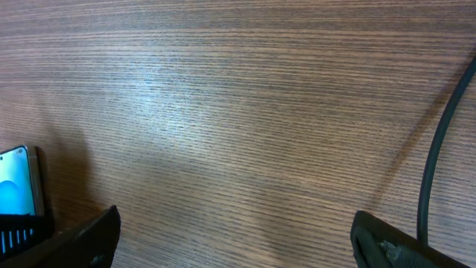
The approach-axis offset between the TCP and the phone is 9.2 centimeters.
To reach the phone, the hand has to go left.
